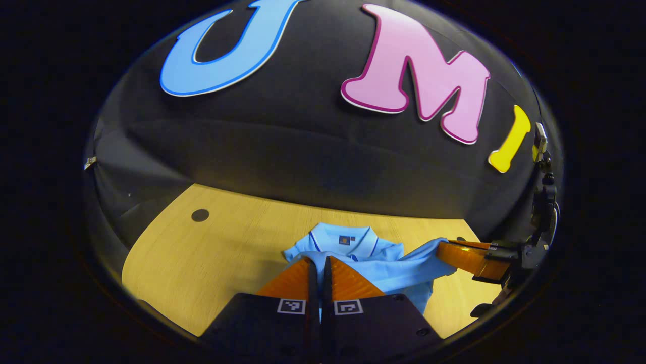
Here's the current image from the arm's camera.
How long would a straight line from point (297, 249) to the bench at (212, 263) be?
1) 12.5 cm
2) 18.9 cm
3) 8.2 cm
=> 2)
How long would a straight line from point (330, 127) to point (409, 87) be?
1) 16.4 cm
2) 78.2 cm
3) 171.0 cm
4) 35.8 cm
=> 1)
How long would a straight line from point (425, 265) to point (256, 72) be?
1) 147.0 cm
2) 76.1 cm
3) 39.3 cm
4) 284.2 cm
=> 3)
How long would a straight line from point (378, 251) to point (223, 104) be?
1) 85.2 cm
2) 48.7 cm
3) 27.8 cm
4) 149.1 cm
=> 2)
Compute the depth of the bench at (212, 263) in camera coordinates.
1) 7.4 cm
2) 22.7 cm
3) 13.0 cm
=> 2)
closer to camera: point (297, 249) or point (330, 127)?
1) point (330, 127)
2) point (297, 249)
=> 1)
